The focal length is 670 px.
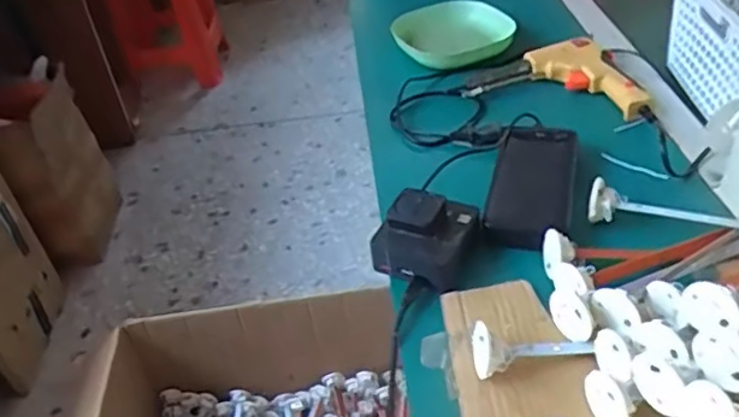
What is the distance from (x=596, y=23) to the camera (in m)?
0.99

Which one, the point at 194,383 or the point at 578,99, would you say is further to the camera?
the point at 194,383

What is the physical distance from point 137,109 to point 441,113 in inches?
80.84

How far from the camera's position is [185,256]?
1913 millimetres

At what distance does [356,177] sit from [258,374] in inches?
36.56

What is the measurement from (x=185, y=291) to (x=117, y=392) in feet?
1.59

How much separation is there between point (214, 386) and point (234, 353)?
0.318ft

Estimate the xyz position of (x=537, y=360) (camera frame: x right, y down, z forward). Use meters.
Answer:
(0.120, 0.109, 0.478)

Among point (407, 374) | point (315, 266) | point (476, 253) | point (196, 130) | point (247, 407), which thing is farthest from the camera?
point (196, 130)

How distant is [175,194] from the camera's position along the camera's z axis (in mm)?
2137

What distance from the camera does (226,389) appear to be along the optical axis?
4.356 feet

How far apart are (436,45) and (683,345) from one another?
0.62 meters

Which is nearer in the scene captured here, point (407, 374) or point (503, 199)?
point (407, 374)

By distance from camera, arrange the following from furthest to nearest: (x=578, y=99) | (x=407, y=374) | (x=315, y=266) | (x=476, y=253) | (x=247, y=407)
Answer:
1. (x=315, y=266)
2. (x=247, y=407)
3. (x=578, y=99)
4. (x=476, y=253)
5. (x=407, y=374)

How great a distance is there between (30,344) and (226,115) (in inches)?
57.59

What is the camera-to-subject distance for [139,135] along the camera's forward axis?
2.62m

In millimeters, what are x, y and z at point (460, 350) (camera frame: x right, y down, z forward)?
(67, 105, 496)

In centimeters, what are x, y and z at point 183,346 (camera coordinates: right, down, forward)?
(-35.0, 25.9, 125.7)

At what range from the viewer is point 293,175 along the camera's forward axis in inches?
87.93

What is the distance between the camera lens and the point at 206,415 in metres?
1.32

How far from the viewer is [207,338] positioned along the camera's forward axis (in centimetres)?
124.9

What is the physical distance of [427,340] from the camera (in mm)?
503

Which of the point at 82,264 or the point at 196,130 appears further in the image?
the point at 196,130
